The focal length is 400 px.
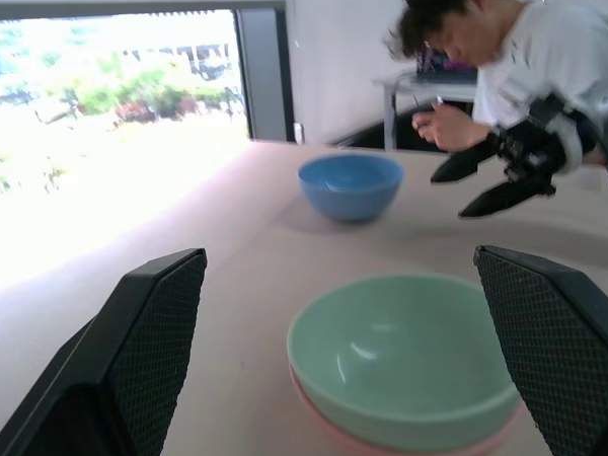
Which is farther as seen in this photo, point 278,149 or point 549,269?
point 278,149

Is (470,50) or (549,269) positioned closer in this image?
(549,269)

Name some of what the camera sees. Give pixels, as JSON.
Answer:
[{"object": "pink bowl", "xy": [331, 439]}]

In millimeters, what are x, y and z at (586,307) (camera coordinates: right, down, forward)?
(48, 13, 67)

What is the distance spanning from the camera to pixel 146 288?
7.1cm

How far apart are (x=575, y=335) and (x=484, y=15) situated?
3.195 ft

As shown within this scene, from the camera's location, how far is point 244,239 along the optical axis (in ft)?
1.50

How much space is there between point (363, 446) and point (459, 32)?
89.4 cm

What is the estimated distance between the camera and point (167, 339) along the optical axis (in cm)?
7.4

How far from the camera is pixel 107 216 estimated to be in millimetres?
542

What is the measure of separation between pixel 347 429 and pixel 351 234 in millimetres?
276

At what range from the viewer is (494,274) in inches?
3.59

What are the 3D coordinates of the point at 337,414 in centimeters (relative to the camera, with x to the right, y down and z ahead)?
(1.6, 9.0, 19.1)

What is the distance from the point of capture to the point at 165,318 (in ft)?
0.24

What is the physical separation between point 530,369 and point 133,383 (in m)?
0.07

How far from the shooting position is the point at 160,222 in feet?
1.69

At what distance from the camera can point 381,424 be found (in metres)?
0.18

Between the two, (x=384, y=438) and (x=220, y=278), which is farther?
(x=220, y=278)
